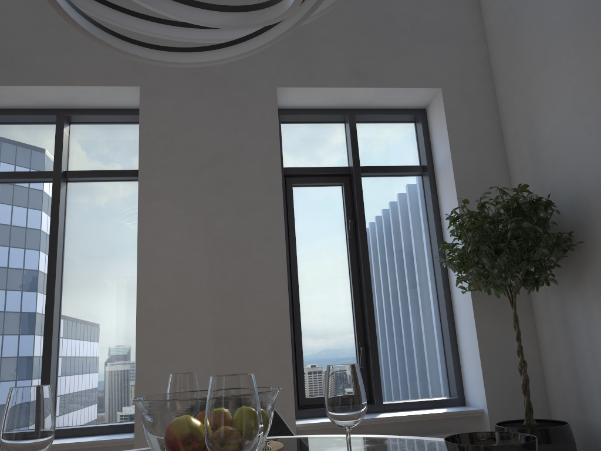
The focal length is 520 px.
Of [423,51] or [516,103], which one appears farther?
[423,51]

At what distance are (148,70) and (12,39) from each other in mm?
988

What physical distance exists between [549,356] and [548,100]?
68.0 inches

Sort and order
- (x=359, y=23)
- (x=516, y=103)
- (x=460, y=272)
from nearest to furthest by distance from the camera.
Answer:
(x=460, y=272) → (x=516, y=103) → (x=359, y=23)

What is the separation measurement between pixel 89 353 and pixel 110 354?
0.14 meters

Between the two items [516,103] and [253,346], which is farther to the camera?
[516,103]

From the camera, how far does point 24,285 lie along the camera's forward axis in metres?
3.78

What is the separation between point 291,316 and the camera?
3837 mm

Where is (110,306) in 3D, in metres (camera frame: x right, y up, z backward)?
(-1.40, -0.59, -3.82)

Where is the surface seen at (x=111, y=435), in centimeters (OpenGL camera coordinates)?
(-125, -138, -343)

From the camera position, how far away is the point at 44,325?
362 centimetres

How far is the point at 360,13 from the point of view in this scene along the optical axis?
13.7 ft

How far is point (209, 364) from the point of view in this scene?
3.36 m

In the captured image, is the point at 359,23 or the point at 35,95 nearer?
the point at 35,95

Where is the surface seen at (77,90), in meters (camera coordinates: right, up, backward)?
(-1.63, 0.98, -3.79)

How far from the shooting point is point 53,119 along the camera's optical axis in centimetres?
407

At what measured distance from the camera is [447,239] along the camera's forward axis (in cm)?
407

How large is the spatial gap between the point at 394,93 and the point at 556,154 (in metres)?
1.32

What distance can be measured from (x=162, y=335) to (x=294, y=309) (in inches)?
40.2

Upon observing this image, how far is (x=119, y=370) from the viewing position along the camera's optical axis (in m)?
3.72

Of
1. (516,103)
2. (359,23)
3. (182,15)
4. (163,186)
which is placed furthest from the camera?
(359,23)

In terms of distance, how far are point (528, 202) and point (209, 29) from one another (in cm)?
215

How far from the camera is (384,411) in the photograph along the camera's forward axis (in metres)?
3.75
